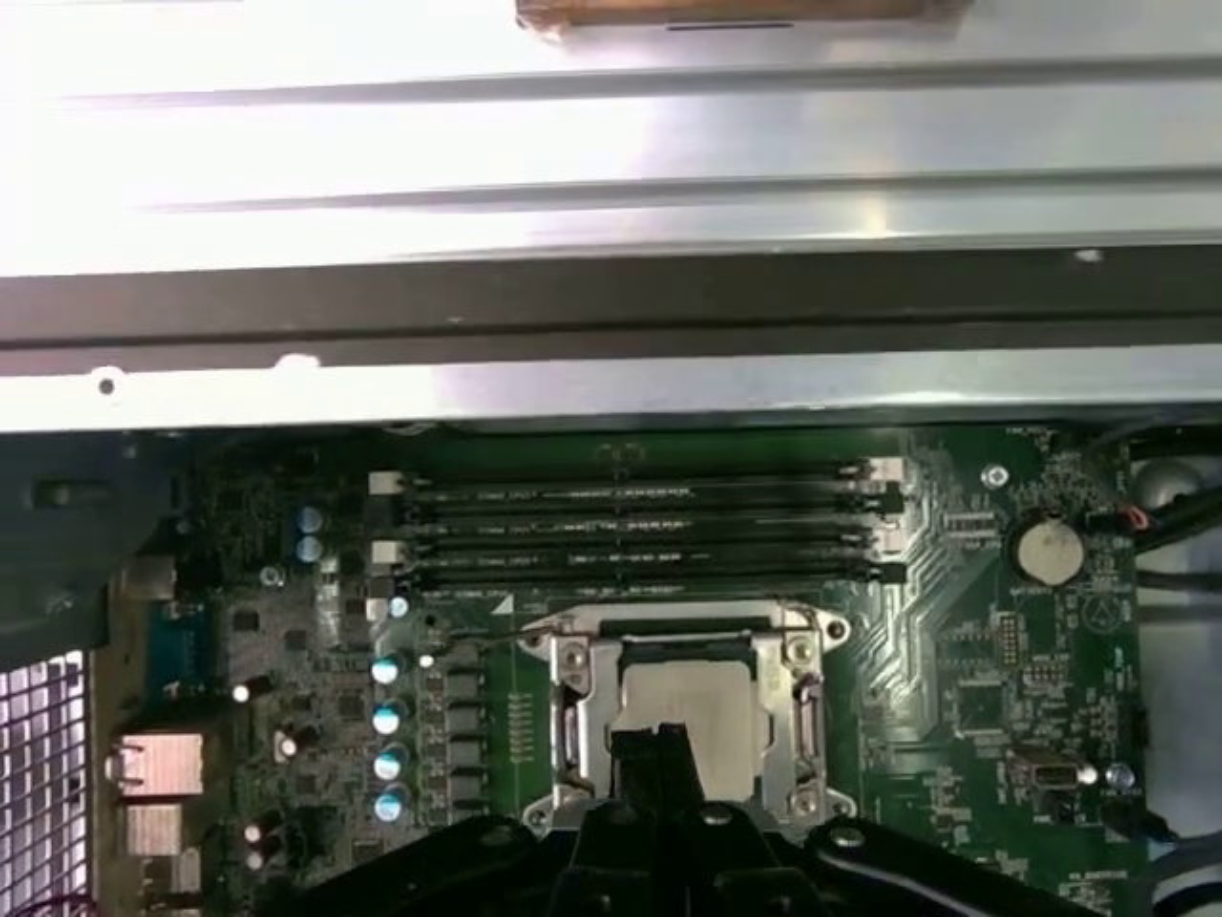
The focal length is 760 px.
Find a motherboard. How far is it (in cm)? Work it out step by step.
Pixel: (881, 619)
Opposite edges: (216, 670), (1137, 670)
Size in pixels = 1137 − 216 = 921 px
Real size ≈ 28.9 cm
Depth = focal length × real size ÷ size in pixels = 760 × 28.9 ÷ 921 = 23.8 cm
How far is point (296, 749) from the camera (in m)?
0.225
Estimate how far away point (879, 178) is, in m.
0.264
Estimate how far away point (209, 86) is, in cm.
26.5
